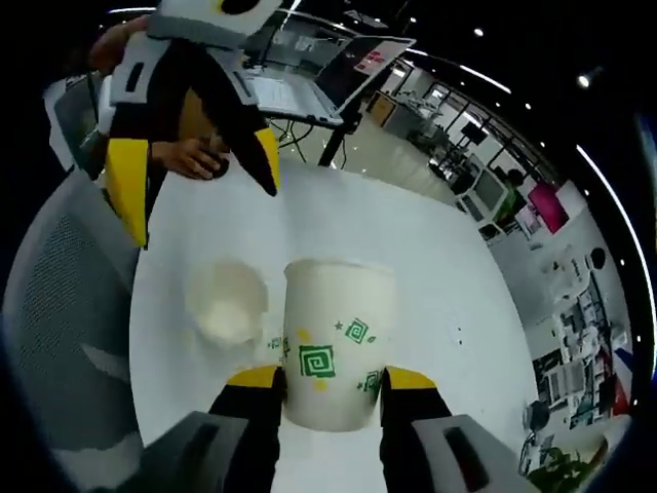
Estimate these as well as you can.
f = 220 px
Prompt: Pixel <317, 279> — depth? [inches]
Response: Pixel <317, 279> sits about 3.8 inches away.

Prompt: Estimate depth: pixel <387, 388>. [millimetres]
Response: Its depth is about 84 millimetres.

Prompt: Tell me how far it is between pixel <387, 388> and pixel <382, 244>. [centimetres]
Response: 39.4 centimetres or so.

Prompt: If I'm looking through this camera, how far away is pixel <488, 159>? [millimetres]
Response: 3543 millimetres.

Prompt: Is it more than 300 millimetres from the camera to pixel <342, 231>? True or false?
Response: true

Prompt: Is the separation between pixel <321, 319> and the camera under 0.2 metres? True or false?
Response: true

